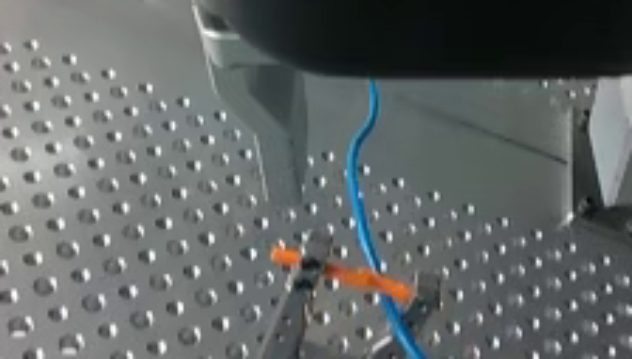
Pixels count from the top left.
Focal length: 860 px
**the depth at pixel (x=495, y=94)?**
Looks like 21in.

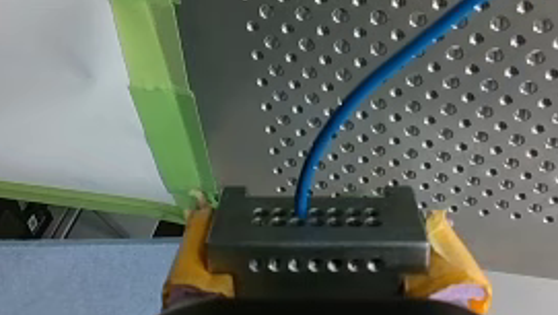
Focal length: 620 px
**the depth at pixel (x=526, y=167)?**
Looks like 15in.

